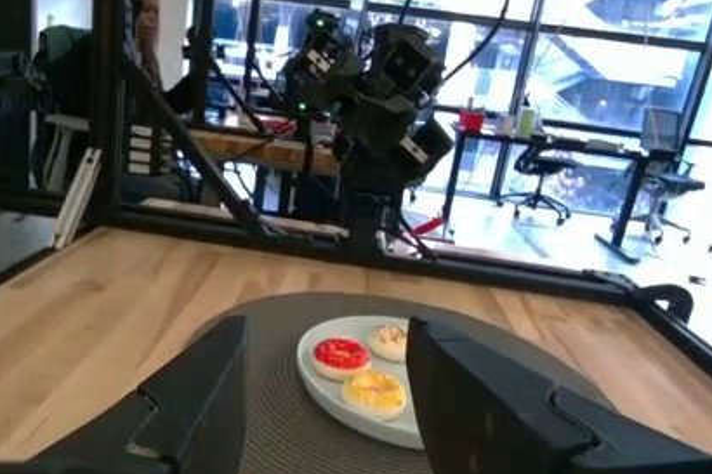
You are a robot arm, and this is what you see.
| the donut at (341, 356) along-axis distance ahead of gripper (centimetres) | 31.1 |
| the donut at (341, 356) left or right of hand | right |
